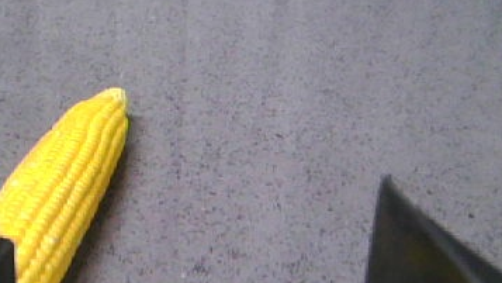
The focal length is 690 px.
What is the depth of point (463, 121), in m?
0.498
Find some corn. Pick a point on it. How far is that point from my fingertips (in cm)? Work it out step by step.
Where the fingertips would meet: at (191, 258), depth ≈ 11.7 cm
Corn: at (42, 210), depth ≈ 33.8 cm
Ahead = object depth - fingertip depth = 33.8 - 11.7 = 22.1 cm
Right of the fingertips ≈ -6.7 cm
Down from the fingertips ≈ 3.7 cm
Straight-line distance = sqrt(ahead^2 + right^2 + down^2) = sqrt(22.1^2 + (-6.7)^2 + 3.7^2) = 23.4 cm
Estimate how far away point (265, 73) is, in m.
0.543
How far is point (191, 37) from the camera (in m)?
0.591
